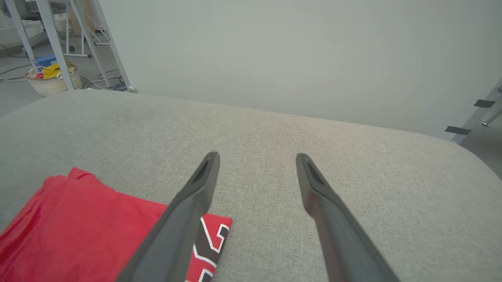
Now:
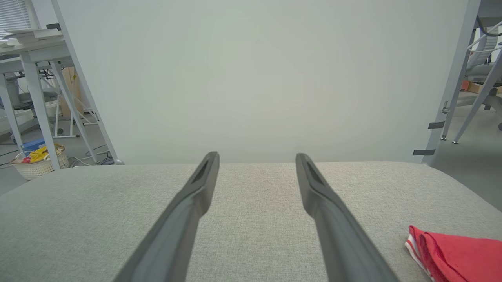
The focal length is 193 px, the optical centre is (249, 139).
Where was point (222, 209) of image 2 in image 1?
[239, 157]
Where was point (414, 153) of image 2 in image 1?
[447, 129]
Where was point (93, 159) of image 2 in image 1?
[105, 83]
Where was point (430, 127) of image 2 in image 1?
[476, 104]
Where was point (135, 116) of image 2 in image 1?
[148, 40]
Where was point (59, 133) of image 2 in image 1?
[71, 50]
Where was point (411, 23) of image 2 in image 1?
out of view
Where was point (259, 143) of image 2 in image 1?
[281, 91]
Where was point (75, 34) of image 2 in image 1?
out of view
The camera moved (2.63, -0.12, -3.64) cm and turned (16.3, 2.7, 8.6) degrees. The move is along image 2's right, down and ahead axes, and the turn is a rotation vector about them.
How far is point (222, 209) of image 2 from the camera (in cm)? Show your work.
In image 1: (239, 157)
Lens distortion: small
Corrected for the turn = (239, 157) rotated by (-16.3, -2.7, -8.6) degrees = (236, 218)
Disparity in x = 236 − 222 = 14 px
Pixels from centre = 236 − 249 = -13 px
Depth = (focal length × move right − pixels from centre × move ahead) ÷ disparity = (193 × 2.63 − (-13) × (-3.64)) ÷ 14 = (507.59 − 47.32) ÷ 14 = 460.27 ÷ 14 = 32.9 cm
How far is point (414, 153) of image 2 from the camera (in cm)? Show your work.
In image 1: (447, 129)
Lens distortion: too large to triangulate
Estimated depth ≈ 60.6 cm
